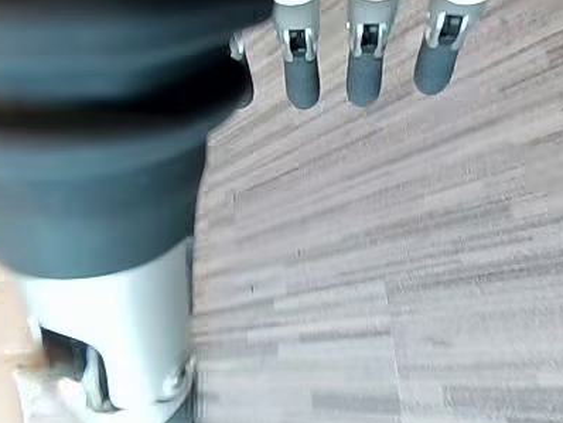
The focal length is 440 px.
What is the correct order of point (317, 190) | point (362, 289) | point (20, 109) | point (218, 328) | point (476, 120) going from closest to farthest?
point (20, 109) → point (476, 120) → point (362, 289) → point (317, 190) → point (218, 328)

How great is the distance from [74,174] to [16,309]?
1.26 metres

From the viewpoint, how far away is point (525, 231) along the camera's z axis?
63.4 centimetres

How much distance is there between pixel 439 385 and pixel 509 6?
591 mm

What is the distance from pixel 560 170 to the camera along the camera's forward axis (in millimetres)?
609

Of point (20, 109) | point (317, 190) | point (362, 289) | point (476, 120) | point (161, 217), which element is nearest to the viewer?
point (20, 109)

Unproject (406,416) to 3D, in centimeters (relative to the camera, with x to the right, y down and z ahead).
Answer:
(19.9, 32.5, 73.1)

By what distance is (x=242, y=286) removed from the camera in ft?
3.49

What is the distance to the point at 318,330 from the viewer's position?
0.88m

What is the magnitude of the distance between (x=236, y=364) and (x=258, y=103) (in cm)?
62.4

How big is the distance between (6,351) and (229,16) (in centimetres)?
129.2

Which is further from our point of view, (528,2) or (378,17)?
(528,2)

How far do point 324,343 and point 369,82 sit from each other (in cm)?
76.0

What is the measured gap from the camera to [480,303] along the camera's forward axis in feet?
2.19

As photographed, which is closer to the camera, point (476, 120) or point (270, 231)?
point (476, 120)

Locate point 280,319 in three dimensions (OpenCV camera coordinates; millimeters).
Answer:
(-2, 227, 958)

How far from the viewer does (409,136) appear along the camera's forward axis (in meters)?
0.78

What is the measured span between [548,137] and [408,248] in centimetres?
26.6

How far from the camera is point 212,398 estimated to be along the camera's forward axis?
3.575ft

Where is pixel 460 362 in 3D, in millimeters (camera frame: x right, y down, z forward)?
(266, 224, 681)

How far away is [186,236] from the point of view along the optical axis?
118 mm

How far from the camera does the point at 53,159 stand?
6.6 centimetres

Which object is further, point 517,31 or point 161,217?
point 517,31
